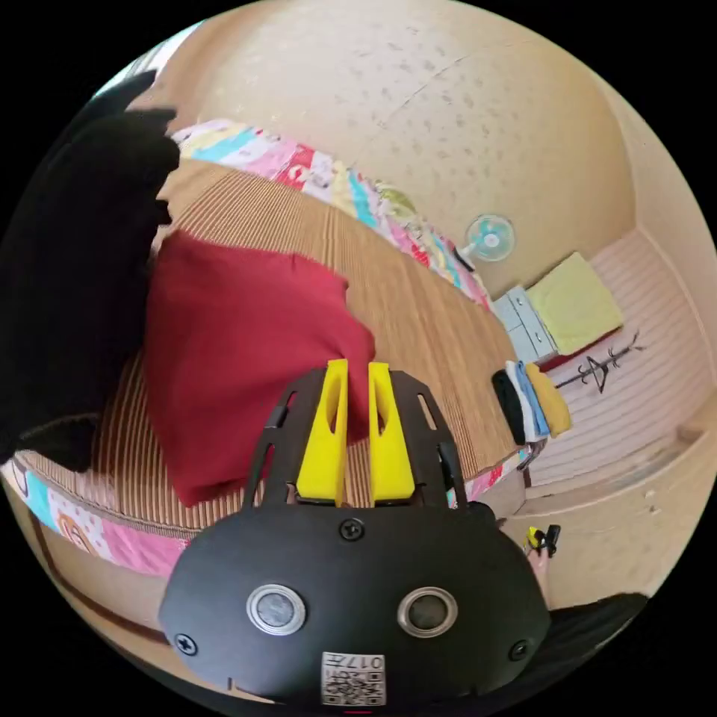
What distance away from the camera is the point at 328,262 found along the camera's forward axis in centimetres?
49.6

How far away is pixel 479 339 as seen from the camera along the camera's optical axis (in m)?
0.940

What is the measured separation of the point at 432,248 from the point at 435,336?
88.2 centimetres

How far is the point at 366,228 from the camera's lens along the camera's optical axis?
734 millimetres

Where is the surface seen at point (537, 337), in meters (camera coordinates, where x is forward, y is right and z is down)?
(1.964, 2.112, -0.338)

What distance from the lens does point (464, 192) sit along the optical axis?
1267mm

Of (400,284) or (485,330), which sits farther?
(485,330)

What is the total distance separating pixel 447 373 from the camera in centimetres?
60.9

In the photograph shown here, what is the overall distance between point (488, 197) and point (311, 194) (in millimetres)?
1686

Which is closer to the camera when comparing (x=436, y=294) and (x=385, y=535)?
(x=385, y=535)

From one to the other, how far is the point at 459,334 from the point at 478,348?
0.162m

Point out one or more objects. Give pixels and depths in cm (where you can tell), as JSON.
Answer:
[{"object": "bed", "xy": [112, 533]}, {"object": "striped mat", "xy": [418, 314], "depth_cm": 65.5}, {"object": "red long sleeve", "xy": [239, 351]}, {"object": "dark garment", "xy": [67, 284]}]

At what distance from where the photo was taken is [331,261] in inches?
19.82

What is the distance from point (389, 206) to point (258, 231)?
1.043 m

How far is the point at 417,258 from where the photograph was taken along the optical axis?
927mm

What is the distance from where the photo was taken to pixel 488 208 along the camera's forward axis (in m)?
1.362

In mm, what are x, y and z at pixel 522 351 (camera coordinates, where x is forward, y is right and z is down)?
(2136, 2001, -185)

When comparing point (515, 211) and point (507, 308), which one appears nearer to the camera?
point (515, 211)
